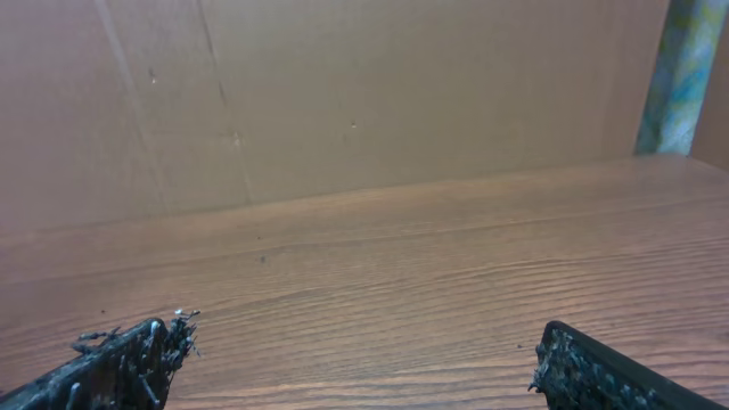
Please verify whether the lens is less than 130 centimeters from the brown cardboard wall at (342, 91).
yes

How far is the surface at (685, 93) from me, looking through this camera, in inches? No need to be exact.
23 inches

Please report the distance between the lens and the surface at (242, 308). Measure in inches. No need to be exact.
15 inches

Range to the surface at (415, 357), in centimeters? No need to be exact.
31 centimeters

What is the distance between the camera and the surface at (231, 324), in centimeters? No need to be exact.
37 centimeters

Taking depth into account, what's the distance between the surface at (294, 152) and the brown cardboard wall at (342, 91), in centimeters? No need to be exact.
12 centimeters

